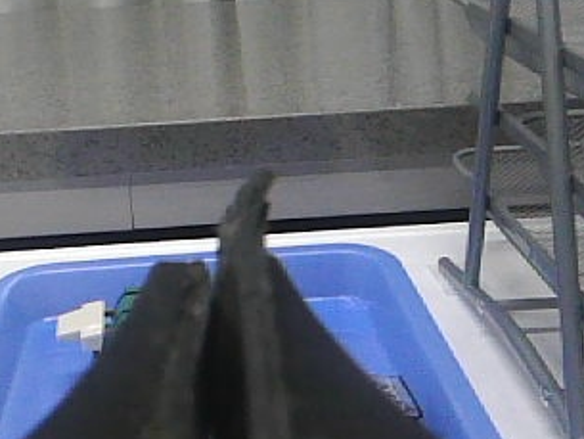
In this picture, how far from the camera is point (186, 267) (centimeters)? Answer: 11.8 centimeters
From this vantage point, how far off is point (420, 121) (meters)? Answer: 0.723 meters
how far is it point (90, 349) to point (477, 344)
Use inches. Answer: 9.0 inches
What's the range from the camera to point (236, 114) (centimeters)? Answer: 72.3 centimeters
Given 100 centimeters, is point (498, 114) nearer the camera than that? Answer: yes
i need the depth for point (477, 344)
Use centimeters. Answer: 58.4 centimeters
